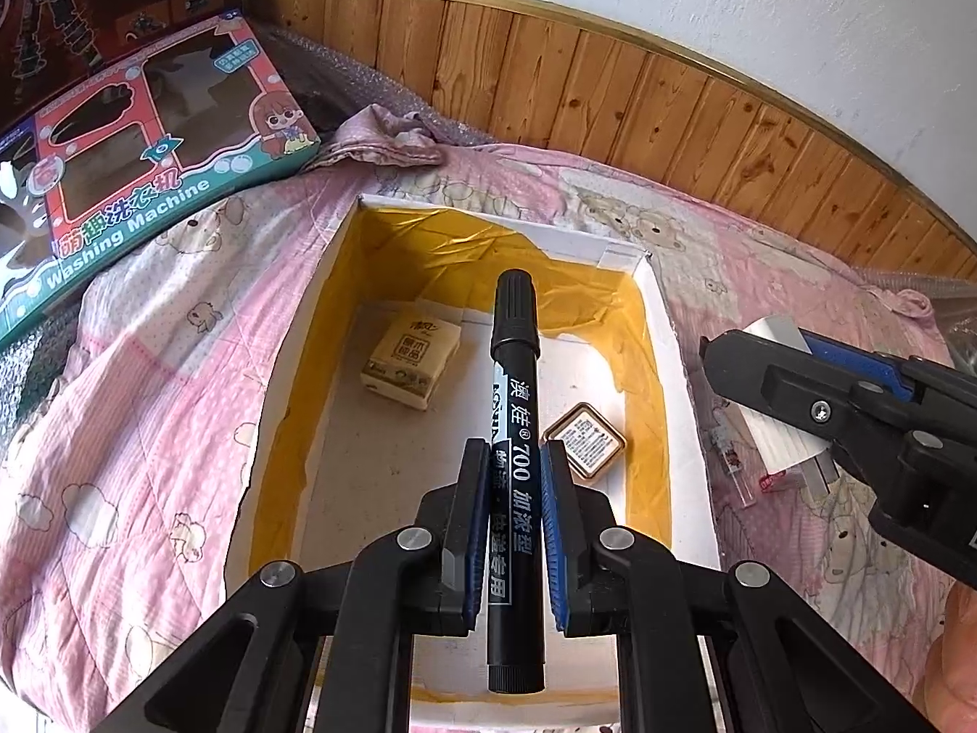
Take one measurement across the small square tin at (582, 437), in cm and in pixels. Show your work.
True size ≈ 4.7 cm
Edges: (564, 415), (608, 468)
Apparent size = √((608 - 564)² + (468 - 415)²) = 69 px
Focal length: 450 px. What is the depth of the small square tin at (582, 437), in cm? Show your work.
Distance = focal length × true size / apparent size = 450 × 4.7 / 69 = 30.7 cm
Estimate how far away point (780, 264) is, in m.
0.62
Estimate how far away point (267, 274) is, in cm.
38.7
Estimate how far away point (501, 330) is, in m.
0.15
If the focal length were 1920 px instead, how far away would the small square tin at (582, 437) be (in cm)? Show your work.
Distance = focal length × true size / apparent size = 1920 × 4.7 / 69 = 130.8 cm
